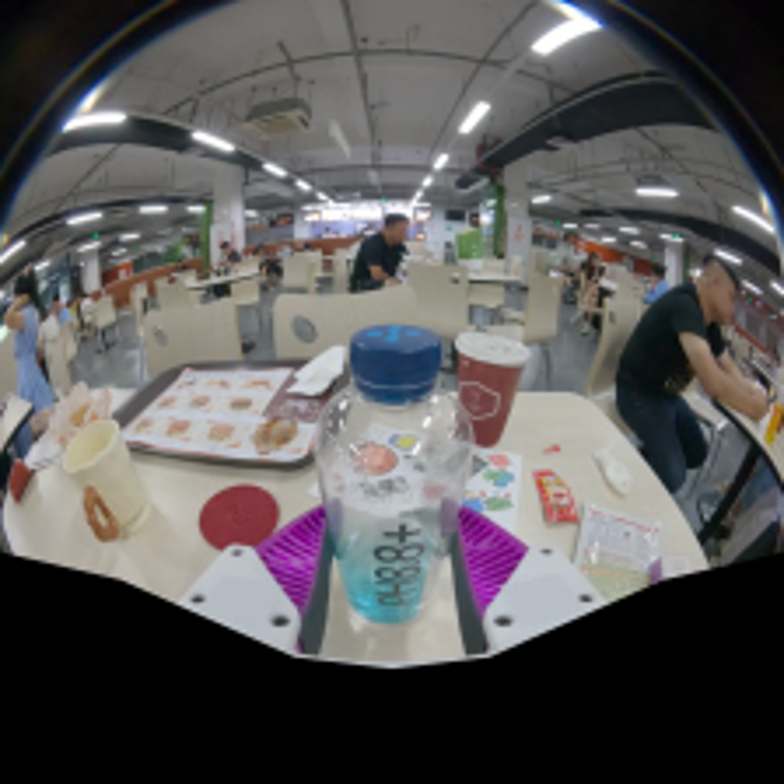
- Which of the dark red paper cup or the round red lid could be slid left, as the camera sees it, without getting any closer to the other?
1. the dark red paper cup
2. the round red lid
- 2
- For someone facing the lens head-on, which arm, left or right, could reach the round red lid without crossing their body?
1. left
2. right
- 2
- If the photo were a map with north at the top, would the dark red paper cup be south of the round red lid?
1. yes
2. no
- 2
